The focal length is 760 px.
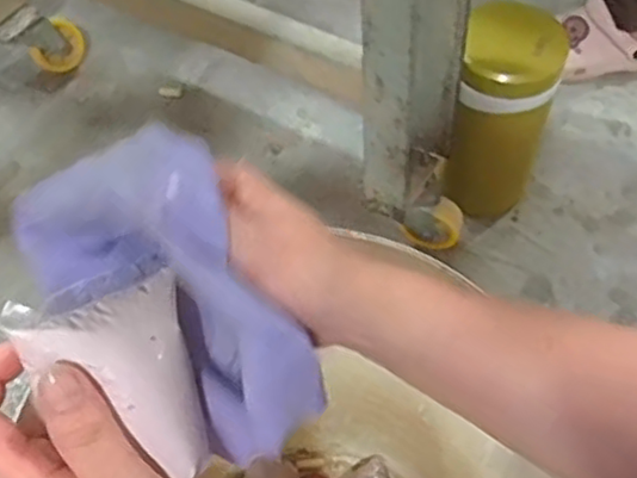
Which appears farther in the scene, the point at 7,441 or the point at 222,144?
the point at 222,144

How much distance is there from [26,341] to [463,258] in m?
0.686

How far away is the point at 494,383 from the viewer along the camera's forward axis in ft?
1.099

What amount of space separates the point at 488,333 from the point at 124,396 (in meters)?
0.159

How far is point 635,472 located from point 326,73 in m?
0.534

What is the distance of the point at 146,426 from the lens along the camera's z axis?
29.3 centimetres

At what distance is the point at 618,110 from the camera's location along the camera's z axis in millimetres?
1026

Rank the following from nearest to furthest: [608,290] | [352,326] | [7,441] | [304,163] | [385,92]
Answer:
[7,441], [352,326], [385,92], [608,290], [304,163]

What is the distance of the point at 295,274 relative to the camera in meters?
0.311

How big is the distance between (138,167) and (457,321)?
0.154m

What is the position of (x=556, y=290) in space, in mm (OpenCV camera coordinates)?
(277, 60, 876)

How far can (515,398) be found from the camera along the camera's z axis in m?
0.336

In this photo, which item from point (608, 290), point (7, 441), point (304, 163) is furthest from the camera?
point (304, 163)

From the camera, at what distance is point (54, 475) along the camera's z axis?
0.912 feet

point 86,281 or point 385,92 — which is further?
point 385,92

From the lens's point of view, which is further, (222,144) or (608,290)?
(222,144)

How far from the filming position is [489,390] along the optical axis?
33.7 cm

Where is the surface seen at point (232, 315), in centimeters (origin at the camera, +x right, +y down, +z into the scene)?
(-3.2, 2.9, 28.7)

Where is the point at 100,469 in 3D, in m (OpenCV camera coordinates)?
(-0.078, 0.082, 0.273)

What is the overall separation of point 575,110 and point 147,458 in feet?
2.922

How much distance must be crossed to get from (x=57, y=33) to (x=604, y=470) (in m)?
0.958

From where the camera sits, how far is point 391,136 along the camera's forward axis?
2.347 ft

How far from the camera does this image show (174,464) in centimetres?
29.9
